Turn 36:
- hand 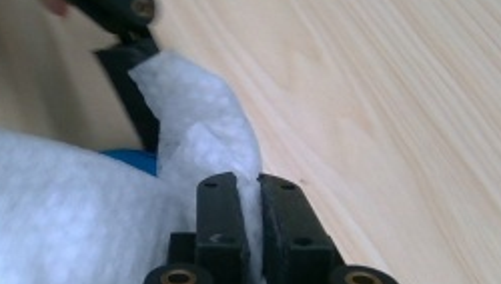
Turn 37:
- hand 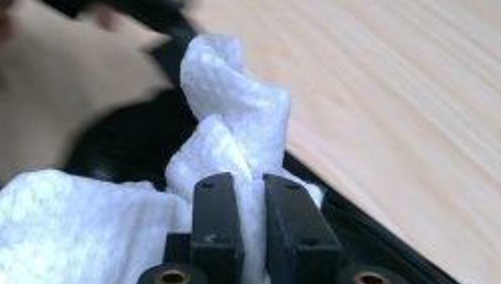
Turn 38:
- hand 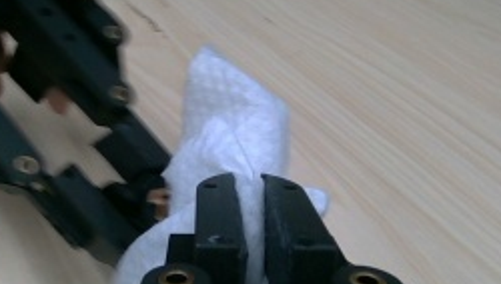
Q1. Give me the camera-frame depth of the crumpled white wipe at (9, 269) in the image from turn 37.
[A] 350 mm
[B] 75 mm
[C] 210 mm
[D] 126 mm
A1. B

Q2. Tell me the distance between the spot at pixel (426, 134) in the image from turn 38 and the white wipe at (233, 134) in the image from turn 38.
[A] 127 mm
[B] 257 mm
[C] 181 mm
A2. C

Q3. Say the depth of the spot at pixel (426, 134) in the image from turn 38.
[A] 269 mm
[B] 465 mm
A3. A

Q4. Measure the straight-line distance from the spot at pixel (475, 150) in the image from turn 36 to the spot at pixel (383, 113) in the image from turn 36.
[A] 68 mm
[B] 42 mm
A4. B

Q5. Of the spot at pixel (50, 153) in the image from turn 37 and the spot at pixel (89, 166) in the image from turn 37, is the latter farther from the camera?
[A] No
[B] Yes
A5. A

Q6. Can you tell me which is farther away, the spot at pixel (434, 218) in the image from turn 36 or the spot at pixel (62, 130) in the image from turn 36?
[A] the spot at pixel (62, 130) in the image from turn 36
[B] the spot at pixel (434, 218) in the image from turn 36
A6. B

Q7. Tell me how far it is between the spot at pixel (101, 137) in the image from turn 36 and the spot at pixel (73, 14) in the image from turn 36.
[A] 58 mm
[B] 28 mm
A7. A

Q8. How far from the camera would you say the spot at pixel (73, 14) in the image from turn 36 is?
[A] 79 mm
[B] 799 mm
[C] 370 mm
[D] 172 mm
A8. D

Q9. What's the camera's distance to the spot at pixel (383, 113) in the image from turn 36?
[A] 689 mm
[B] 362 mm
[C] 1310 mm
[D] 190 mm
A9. D

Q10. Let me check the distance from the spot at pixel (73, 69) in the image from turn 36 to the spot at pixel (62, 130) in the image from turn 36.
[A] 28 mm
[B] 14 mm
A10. A

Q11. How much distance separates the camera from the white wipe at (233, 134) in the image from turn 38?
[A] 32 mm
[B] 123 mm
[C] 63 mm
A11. B

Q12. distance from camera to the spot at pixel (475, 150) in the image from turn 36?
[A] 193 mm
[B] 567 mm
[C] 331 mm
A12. A

